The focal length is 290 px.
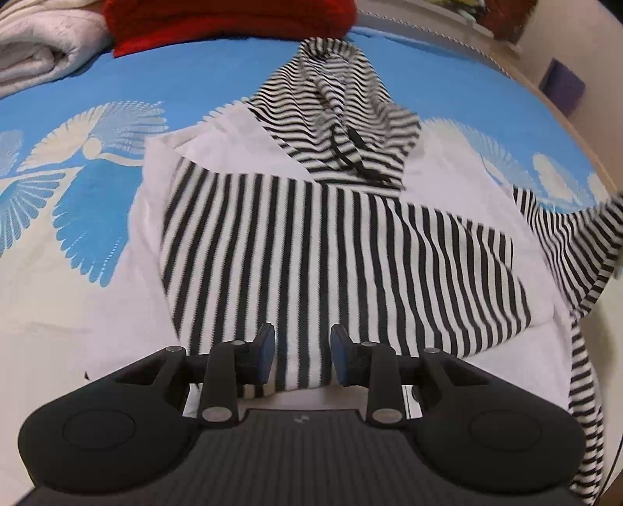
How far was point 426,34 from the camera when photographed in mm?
786

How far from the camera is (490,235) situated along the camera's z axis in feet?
0.934

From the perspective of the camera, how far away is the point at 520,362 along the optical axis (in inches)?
8.59

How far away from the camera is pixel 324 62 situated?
1.475 ft

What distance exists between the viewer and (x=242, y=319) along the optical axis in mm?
208

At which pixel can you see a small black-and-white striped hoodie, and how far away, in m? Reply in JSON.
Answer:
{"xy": [331, 241], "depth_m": 0.252}

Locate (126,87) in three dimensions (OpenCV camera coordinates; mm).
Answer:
(-312, -301, 367)

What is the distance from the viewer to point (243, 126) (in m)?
0.304

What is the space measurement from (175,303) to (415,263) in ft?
0.683

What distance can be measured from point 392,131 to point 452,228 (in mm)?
151

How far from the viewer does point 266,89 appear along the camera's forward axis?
0.367 metres

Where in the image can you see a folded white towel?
(42, 46)

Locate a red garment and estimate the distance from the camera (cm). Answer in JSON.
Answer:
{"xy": [233, 23], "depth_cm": 46.3}

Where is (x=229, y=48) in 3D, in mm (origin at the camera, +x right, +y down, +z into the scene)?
(-158, -438, 468)

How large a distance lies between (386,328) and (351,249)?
76 mm

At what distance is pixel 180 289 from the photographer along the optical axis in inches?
8.18

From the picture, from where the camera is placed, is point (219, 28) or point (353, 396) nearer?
point (353, 396)

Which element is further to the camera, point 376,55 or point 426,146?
point 376,55

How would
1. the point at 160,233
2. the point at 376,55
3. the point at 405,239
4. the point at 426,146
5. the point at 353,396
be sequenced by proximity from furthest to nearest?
the point at 376,55, the point at 426,146, the point at 405,239, the point at 160,233, the point at 353,396

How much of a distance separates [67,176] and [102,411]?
1.143ft
